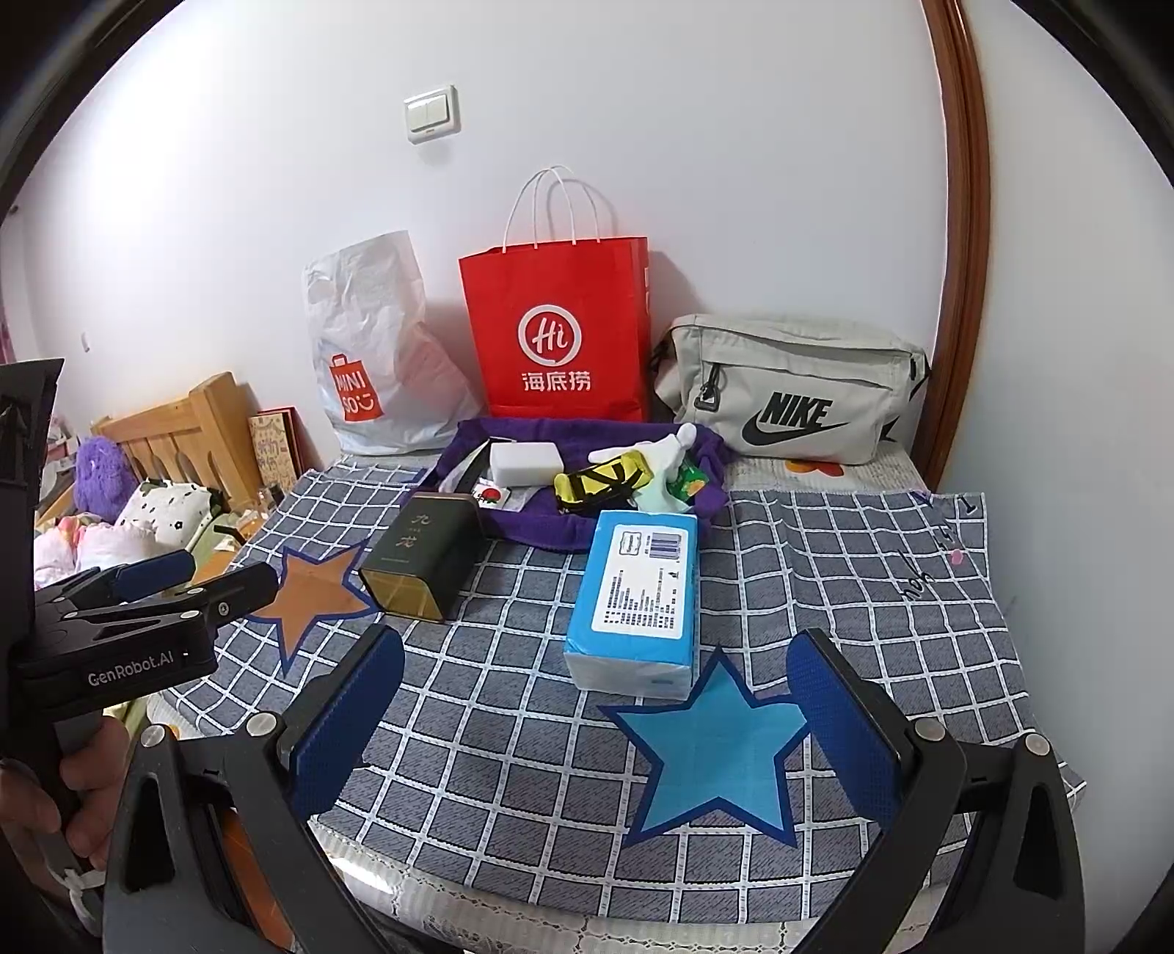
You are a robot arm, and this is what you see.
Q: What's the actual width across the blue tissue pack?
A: Approximately 9.0 cm.
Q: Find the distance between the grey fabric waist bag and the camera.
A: Estimated at 51.4 cm.
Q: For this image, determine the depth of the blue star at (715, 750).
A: Depth: 27.6 cm.
